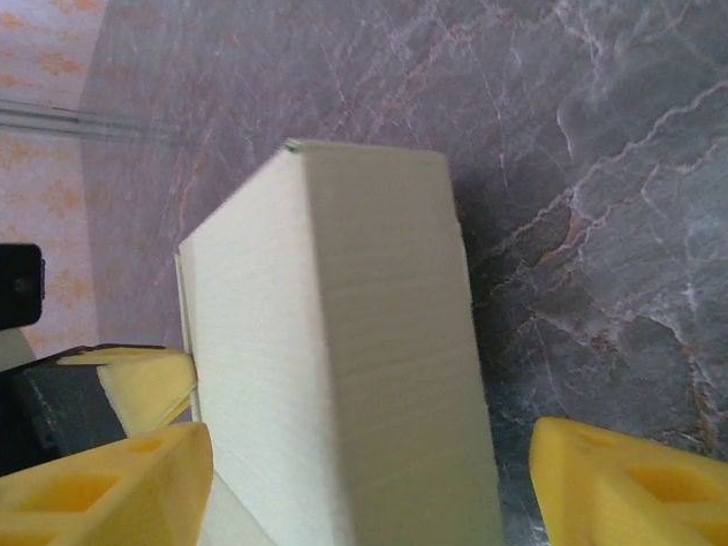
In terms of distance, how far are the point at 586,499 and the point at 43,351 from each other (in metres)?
0.782

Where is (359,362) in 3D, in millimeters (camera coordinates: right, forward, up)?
(-1, 88, -17)

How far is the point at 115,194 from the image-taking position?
1.679 ft

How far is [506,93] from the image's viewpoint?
0.118 m

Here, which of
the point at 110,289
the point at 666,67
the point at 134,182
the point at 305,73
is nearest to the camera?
the point at 666,67

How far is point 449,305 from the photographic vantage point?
3.85 inches

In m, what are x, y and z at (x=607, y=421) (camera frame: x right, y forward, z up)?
(0.057, 0.103, -0.034)

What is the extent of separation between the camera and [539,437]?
8.9 centimetres

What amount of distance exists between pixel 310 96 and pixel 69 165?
692mm

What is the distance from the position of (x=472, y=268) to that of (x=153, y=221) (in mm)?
343

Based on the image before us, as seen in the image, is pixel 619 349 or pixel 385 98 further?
pixel 385 98

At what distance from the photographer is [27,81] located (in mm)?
608

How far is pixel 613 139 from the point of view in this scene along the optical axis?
98 mm

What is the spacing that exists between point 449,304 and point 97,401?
169 mm

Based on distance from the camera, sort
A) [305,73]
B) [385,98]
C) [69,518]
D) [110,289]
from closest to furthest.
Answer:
[69,518] → [385,98] → [305,73] → [110,289]

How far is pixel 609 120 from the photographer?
0.099 meters

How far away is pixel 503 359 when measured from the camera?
124 millimetres

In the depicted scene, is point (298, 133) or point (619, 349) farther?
point (298, 133)

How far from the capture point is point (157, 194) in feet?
1.249

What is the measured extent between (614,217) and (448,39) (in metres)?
0.072

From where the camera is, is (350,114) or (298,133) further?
(298,133)

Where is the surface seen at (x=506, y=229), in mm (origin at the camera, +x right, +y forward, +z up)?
(38, 121, 12)

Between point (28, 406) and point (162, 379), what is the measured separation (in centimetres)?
5.9
